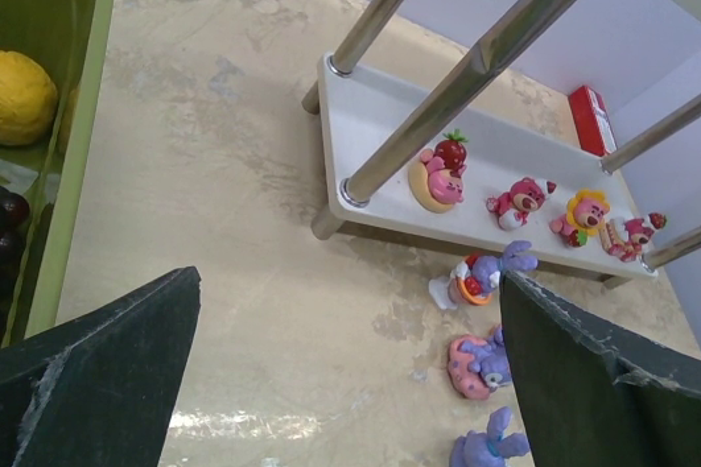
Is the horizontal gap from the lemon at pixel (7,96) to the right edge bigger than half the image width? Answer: Yes.
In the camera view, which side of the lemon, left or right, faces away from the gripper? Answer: Left.
